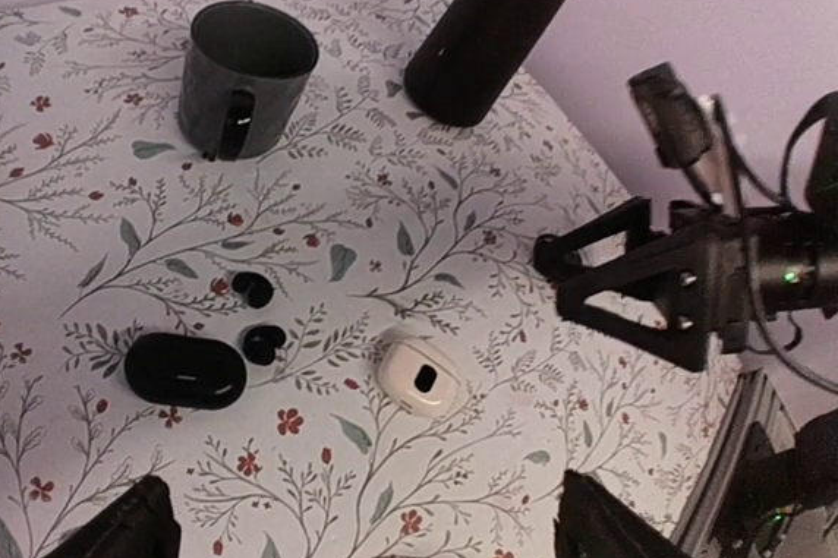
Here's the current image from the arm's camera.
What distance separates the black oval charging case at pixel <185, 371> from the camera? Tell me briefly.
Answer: It's about 243 millimeters away.
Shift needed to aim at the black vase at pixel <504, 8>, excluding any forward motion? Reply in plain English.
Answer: Needs 119 millimeters to the right and 114 millimeters up to point at the black vase at pixel <504, 8>.
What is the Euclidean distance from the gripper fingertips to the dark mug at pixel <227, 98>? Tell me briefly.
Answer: Distance is 264 millimeters.
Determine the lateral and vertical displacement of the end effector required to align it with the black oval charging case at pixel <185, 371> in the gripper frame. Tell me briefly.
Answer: Go 94 millimeters to the left and 72 millimeters down.
